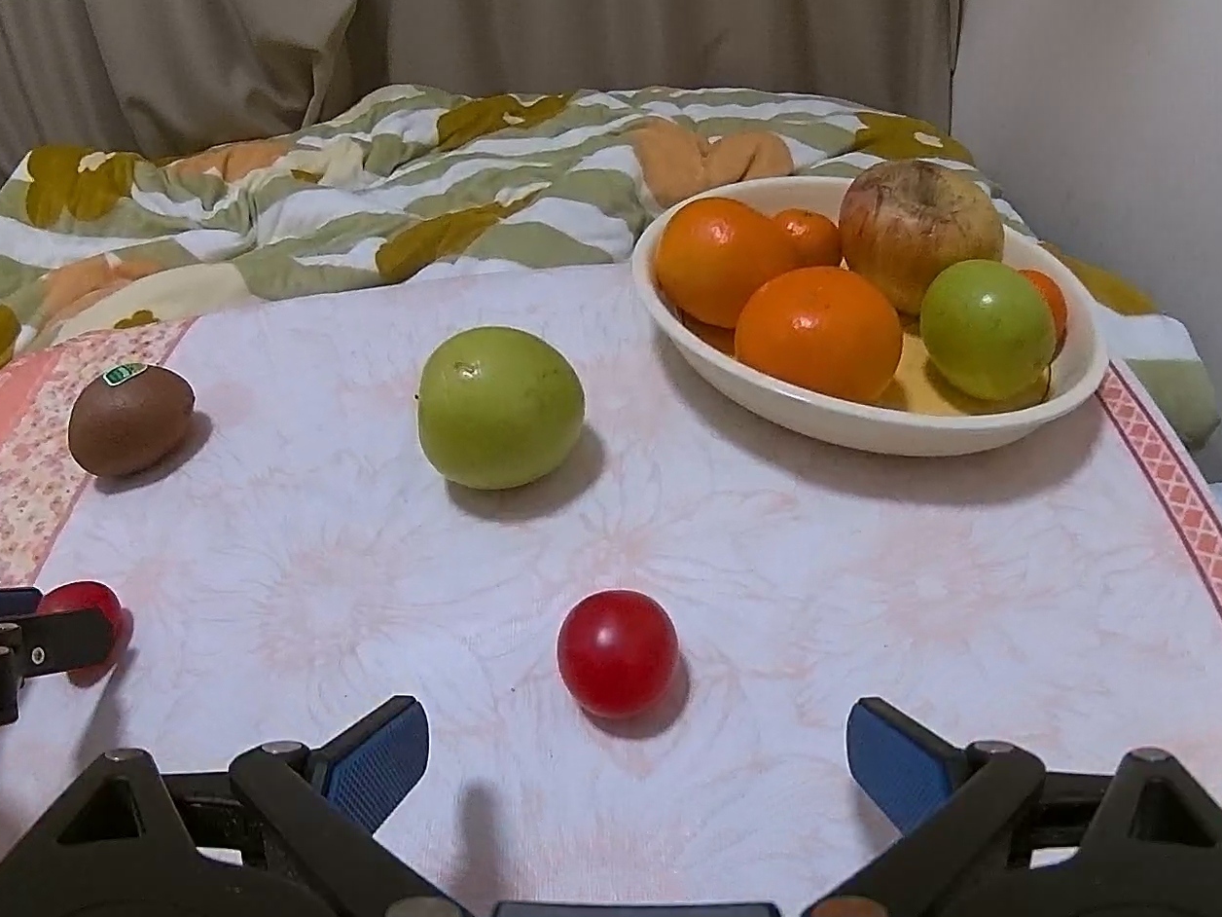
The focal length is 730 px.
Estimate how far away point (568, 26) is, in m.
1.142
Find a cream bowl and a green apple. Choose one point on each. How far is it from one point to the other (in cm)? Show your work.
Cream bowl: at (1082, 384), depth ≈ 22.1 cm
Green apple: at (499, 408), depth ≈ 21.6 cm
Difference in the image plane ≈ 20.1 cm
Depth difference = 22.1 − 21.6 = 0.5 cm
Distance = √(difference in the image plane² + depth difference²) = √(20.1² + 0.5²) = 20.1 cm
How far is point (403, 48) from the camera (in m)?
1.122
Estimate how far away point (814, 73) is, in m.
1.229
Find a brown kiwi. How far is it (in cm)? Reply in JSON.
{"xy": [130, 418], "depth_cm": 24.5}
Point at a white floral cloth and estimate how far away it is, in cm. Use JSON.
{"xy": [818, 568], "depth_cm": 21.7}
